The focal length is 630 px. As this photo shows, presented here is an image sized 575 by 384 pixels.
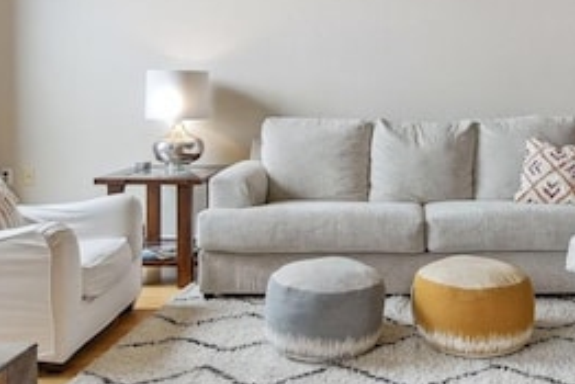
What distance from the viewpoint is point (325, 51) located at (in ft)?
13.0

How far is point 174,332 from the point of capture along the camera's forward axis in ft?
10.1

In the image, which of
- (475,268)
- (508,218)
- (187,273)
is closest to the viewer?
(475,268)

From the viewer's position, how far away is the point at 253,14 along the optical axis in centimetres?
402

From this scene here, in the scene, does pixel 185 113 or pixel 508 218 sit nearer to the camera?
pixel 508 218

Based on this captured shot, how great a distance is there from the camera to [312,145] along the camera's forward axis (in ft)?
12.3

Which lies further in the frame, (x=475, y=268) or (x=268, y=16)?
(x=268, y=16)

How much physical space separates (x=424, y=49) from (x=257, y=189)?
1.37 m

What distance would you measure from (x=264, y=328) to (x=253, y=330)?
5cm

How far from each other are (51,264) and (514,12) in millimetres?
2859

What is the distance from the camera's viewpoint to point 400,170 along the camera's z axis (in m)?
3.62

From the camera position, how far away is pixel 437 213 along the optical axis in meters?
3.21

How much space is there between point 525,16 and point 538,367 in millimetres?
2242

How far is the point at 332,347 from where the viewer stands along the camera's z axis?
2558 mm

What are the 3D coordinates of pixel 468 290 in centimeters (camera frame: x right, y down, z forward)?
(72, 38, 247)

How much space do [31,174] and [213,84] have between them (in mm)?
1287

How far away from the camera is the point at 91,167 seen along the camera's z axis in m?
4.37

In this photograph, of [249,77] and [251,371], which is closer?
[251,371]

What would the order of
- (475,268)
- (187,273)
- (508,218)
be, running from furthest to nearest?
(187,273) > (508,218) > (475,268)

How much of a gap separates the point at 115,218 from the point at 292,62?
144cm

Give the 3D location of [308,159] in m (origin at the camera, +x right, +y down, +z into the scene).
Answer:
(0.14, -0.20, 3.73)

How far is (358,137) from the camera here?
373 centimetres

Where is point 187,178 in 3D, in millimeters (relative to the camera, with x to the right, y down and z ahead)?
(-518, -93, 3677)
